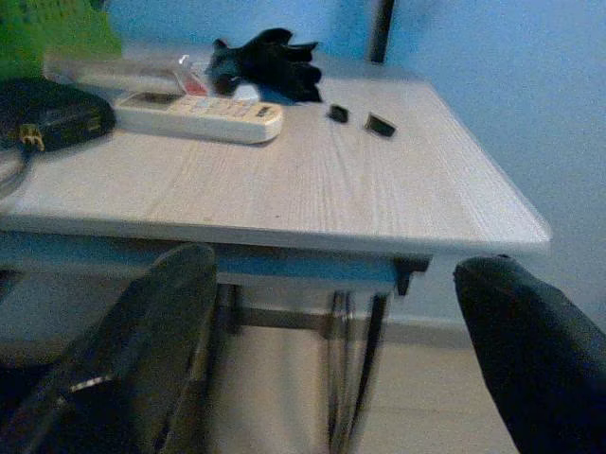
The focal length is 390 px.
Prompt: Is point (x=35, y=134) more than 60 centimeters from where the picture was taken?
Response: no

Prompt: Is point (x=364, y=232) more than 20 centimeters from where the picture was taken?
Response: yes

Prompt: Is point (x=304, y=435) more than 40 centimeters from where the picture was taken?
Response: yes

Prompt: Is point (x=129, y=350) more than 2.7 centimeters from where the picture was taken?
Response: yes

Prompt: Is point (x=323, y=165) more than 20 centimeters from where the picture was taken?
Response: yes

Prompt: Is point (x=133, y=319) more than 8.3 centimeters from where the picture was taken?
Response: no

